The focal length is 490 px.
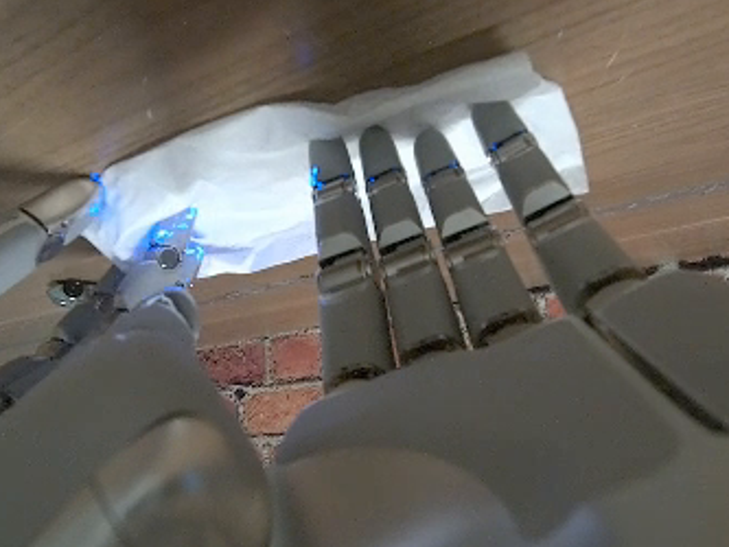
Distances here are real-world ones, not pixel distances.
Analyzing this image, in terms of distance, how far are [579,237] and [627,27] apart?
8.6 cm

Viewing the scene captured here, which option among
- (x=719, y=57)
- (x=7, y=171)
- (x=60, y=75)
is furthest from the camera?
(x=7, y=171)

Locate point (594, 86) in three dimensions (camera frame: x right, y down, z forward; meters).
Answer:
(0.083, -0.062, 0.173)

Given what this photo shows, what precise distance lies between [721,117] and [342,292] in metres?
0.199

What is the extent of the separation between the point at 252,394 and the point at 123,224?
574mm

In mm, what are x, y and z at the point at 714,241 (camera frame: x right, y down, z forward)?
(321, -28, 447)

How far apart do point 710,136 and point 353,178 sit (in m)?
0.190

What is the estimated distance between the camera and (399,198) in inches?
5.11

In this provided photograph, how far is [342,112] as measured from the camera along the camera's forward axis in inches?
6.07

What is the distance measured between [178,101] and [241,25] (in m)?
0.041

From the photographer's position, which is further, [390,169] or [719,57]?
[719,57]

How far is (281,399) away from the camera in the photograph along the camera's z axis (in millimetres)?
717

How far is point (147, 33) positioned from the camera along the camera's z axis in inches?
4.93

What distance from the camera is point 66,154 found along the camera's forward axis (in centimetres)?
17.8

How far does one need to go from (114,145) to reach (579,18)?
0.525ft

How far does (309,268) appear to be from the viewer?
0.379 meters

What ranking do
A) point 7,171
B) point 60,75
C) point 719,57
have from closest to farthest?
point 60,75 → point 719,57 → point 7,171

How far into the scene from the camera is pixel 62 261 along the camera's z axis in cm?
29.7

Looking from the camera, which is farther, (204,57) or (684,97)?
(684,97)

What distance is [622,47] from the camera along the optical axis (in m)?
0.153

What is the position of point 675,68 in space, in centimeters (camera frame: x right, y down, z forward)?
(11.0, -6.7, 16.9)

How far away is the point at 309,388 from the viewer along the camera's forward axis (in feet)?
2.294
